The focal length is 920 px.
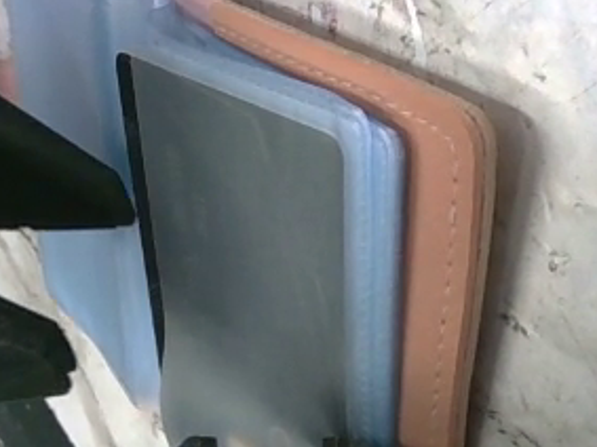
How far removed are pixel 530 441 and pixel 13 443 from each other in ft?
1.00

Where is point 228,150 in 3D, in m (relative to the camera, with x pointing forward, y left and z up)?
(0.143, 0.011, 0.011)

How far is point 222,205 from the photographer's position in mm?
148

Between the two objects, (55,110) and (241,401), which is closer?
(241,401)

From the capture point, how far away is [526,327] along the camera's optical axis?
117mm

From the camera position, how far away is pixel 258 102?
0.438 ft

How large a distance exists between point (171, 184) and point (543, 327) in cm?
7.1

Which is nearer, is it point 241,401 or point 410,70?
point 410,70

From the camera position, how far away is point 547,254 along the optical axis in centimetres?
11.2

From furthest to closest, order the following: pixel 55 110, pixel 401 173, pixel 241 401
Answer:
pixel 55 110
pixel 241 401
pixel 401 173

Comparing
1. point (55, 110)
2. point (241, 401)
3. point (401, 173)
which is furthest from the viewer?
point (55, 110)

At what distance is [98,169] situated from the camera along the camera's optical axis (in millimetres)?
175

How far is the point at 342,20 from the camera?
0.14 meters

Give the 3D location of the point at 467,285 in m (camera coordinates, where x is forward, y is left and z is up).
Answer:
(0.115, -0.021, -0.008)

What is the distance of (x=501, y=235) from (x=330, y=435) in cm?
4.8

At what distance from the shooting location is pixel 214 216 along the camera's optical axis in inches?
5.97

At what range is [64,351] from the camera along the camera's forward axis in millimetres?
150

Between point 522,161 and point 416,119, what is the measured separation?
0.046 feet

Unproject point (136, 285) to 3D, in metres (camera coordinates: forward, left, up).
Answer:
(0.195, 0.034, -0.014)

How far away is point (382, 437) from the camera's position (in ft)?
0.45

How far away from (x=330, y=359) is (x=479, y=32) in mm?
53
